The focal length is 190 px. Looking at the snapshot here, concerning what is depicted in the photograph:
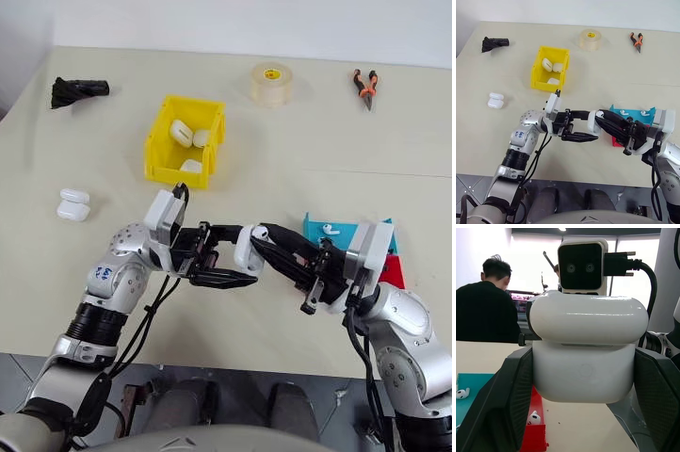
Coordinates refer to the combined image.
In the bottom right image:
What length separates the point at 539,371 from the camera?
0.287ft

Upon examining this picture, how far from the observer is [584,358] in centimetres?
8.4

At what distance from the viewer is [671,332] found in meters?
0.324

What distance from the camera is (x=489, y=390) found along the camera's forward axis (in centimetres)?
6.3

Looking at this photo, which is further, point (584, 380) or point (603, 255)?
point (603, 255)

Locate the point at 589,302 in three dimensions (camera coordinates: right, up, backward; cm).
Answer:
(0.9, 1.6, -7.9)

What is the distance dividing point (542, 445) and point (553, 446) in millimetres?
31

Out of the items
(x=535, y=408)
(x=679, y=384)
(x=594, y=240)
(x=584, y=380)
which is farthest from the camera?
(x=535, y=408)

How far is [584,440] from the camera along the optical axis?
25.4cm

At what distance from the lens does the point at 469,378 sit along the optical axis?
34.6 cm

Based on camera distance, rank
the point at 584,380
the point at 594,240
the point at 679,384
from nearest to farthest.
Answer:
1. the point at 679,384
2. the point at 584,380
3. the point at 594,240

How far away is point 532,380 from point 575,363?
23 mm

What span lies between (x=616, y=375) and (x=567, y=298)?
42 mm

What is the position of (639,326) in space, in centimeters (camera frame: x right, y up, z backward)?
(3.0, 0.6, -7.7)

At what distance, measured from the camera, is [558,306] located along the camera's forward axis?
78 millimetres

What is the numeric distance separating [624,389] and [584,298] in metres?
0.046

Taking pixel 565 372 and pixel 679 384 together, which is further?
pixel 565 372

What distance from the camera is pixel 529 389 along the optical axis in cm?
8.3

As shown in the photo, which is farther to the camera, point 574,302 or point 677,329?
point 677,329

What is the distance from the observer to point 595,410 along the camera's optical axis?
32.9cm

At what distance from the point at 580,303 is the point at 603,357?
27 millimetres

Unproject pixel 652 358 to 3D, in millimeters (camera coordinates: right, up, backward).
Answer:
(36, -8, -77)

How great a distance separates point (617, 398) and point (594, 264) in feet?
0.378
